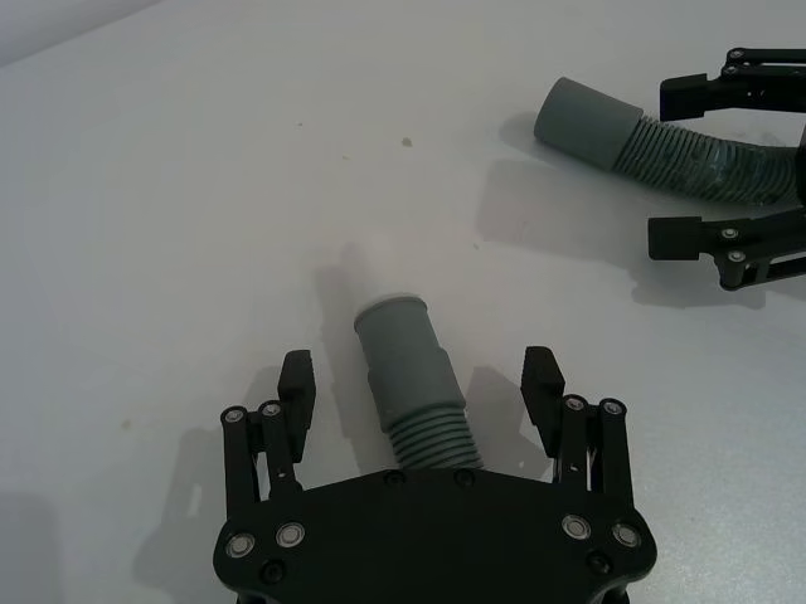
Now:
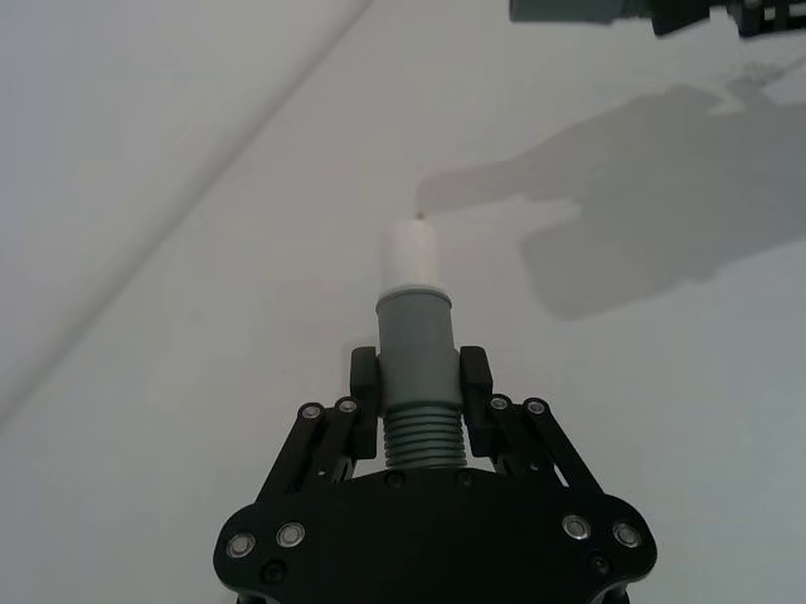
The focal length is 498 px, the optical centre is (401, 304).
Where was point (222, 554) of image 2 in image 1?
on the gripper
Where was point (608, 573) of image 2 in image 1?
on the gripper
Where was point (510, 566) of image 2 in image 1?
on the gripper
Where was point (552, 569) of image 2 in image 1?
on the gripper
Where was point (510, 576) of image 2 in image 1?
on the gripper
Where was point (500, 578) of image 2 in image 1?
on the gripper
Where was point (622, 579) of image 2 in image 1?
on the gripper
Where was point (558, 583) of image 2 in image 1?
on the gripper
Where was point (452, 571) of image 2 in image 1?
on the gripper
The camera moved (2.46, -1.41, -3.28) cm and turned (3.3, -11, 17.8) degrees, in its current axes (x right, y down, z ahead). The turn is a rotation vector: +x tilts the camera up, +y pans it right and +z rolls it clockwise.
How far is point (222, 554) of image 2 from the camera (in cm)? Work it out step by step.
In image 1: it moves with the camera, so can't triangulate
Estimated depth ≈ 9.2 cm
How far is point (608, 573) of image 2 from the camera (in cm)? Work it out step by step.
In image 1: it moves with the camera, so can't triangulate
Estimated depth ≈ 8.5 cm
